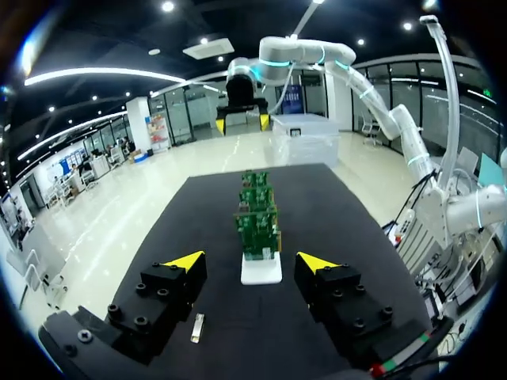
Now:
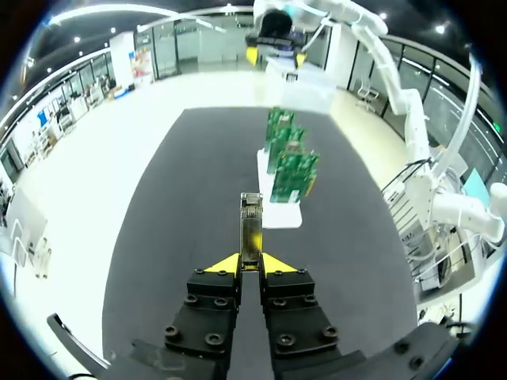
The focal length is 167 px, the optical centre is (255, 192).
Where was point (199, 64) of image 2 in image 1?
[212, 130]
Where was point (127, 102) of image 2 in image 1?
[145, 166]
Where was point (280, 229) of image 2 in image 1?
[258, 285]
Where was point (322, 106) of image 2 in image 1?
[329, 154]
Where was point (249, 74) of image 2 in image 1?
[258, 135]
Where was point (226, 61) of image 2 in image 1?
[237, 124]
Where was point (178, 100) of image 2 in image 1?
[190, 166]
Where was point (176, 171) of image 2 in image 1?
[174, 234]
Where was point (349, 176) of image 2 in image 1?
[342, 221]
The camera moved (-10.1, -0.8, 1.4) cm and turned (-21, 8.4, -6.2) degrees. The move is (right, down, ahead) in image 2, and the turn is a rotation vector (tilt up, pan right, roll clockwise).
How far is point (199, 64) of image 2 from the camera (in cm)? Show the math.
Match in image 1: (212, 130)
Lens distortion: too large to triangulate
Depth: about 397.8 cm
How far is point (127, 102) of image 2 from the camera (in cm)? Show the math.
Match in image 1: (145, 166)
Lens distortion: too large to triangulate
Depth: about 302.4 cm
